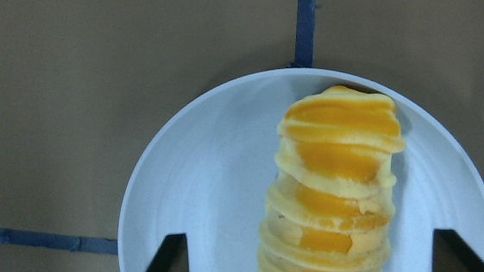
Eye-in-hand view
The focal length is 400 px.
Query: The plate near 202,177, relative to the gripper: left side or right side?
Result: left
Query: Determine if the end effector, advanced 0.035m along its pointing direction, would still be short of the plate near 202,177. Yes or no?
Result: yes
